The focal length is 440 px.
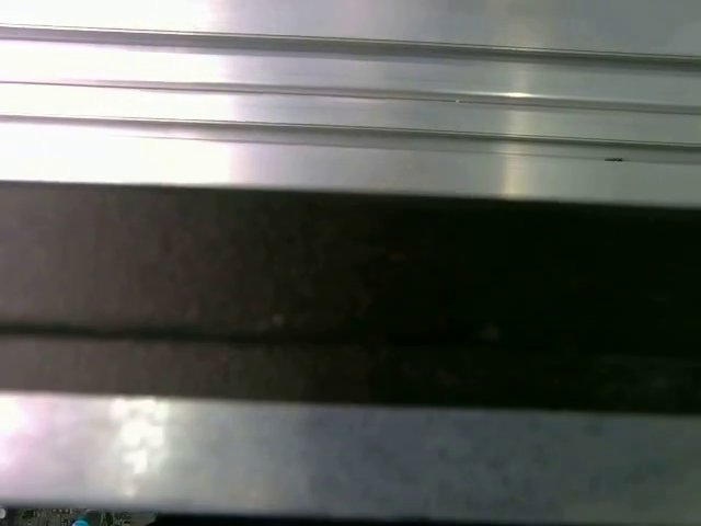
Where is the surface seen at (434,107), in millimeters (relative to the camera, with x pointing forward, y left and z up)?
(199, -40, 73)

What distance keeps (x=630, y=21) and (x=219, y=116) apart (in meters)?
0.191

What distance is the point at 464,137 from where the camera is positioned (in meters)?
0.202

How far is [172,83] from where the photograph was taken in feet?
0.639

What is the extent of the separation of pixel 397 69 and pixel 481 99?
1.61 inches

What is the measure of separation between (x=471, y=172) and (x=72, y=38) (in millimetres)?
191

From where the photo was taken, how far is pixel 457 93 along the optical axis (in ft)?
0.647

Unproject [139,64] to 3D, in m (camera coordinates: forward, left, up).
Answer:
(0.194, 0.094, 0.092)

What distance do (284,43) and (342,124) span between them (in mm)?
44

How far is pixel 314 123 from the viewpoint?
0.653 feet

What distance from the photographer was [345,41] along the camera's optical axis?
192mm

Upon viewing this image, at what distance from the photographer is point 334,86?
7.74 inches

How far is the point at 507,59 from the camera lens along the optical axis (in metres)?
0.196

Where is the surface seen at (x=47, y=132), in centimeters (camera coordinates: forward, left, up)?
(19.7, 13.8, 6.2)

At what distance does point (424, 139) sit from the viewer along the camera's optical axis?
0.201 meters

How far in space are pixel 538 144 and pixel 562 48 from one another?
0.042 meters

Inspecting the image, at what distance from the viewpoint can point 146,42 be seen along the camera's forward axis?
19.3 centimetres

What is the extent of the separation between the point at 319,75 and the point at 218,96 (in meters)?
0.047
